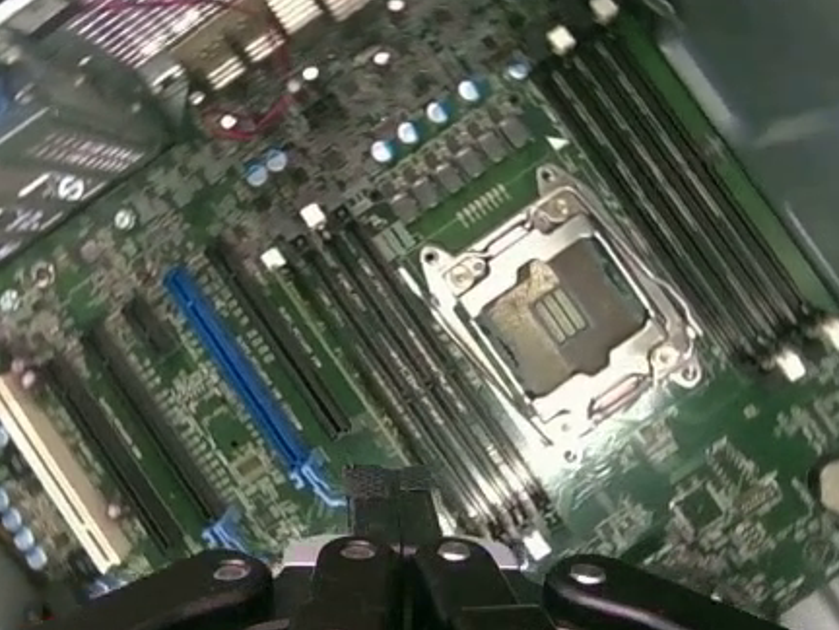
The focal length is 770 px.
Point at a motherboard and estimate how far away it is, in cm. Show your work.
Location: (490, 267)
Endpoints: (85, 591), (732, 162)
Span in the image = sqrt((732 - 85)^2 + (591 - 162)^2) = 776 px
Real span: about 30.8 cm
Depth = focal length * real span / span in the image = 770 * 30.8 / 776 = 30.6 cm
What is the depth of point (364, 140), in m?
0.306
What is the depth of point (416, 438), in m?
0.300
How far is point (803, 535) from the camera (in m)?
0.292
